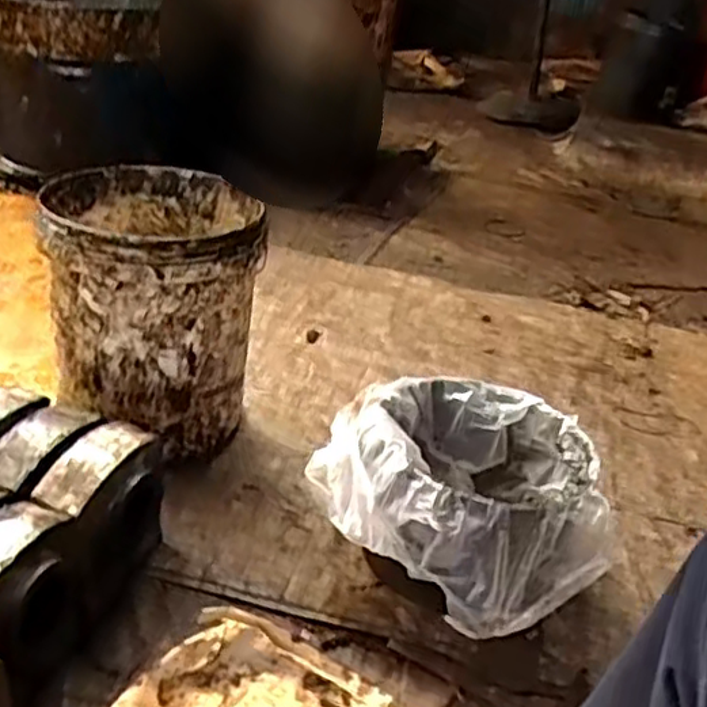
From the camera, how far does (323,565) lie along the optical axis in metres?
1.015

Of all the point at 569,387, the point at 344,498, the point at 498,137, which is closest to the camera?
the point at 344,498

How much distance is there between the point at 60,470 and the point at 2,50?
129.4cm

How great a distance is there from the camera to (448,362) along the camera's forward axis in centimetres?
140.7

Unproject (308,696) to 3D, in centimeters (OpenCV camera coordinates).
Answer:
(-4.7, 36.0, 84.8)

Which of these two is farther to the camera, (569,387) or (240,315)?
(569,387)

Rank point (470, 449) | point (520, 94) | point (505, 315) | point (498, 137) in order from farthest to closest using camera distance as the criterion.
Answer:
point (520, 94)
point (498, 137)
point (505, 315)
point (470, 449)

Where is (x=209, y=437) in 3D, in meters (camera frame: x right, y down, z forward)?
(-0.205, 0.120, 1.150)

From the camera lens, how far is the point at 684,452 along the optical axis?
125.9cm

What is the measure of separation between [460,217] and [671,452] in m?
0.851

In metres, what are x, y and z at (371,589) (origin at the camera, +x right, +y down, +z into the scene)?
(0.022, 0.290, 0.995)

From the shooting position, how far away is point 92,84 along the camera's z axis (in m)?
1.770

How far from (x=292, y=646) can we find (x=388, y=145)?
1691 millimetres

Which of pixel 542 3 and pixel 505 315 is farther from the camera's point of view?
pixel 542 3

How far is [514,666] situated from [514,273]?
0.947 meters

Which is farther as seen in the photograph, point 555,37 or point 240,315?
point 555,37

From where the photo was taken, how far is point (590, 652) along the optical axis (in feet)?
3.105

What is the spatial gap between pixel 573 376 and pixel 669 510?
0.315 m

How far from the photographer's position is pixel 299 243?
179.2cm

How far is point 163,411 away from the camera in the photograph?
1082 millimetres

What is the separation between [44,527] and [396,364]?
729 mm

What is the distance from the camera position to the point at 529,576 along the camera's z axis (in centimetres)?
89.4

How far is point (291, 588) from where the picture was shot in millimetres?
978
